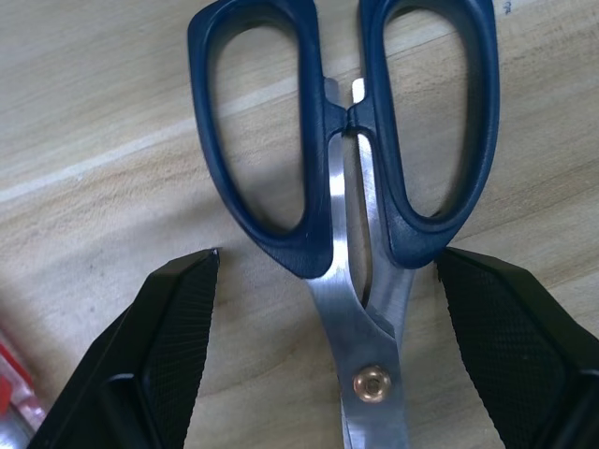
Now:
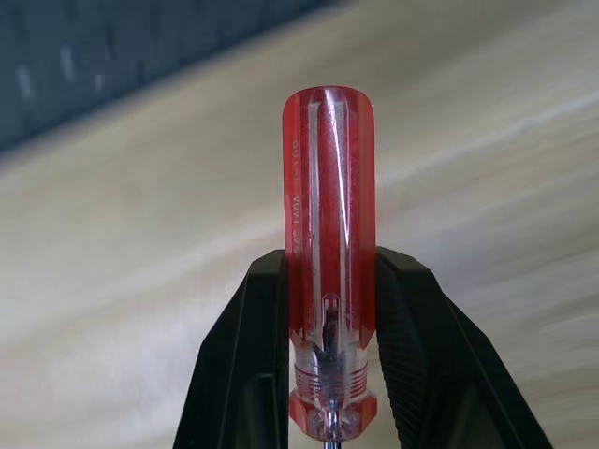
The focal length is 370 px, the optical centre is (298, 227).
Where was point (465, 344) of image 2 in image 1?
on the gripper
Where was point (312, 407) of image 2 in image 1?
moved
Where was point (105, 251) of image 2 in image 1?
out of view
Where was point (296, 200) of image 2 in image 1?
moved
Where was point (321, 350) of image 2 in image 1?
moved
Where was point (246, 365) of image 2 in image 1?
on the gripper
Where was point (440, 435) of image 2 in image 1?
on the gripper
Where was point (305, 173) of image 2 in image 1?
moved
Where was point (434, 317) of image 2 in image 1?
on the gripper
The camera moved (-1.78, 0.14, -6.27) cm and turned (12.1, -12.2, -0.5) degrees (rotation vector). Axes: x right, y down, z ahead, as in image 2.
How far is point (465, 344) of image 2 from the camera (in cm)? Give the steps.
Same point in image 1: it moves with the camera, so can't triangulate
Estimated depth ≈ 6.3 cm
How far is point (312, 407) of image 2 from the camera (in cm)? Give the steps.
Same point in image 1: it moved, so can't triangulate
Estimated depth ≈ 9.2 cm
